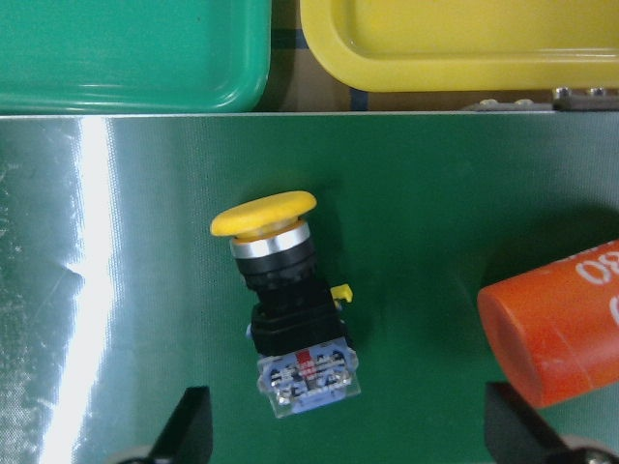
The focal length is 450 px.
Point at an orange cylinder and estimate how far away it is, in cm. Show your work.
Location: (561, 330)
Edges: (544, 266), (589, 390)
Span in the image = √((589 − 544)² + (390 − 266)²) = 132 px
Real span ≈ 4.3 cm
Distance from the camera = focal length × real span / span in the image = 450 × 4.3 / 132 = 14.7 cm
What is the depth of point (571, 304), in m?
0.146
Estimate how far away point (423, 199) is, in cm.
18.0
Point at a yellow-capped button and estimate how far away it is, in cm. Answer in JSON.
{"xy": [288, 301], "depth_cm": 15.8}
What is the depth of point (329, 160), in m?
0.176
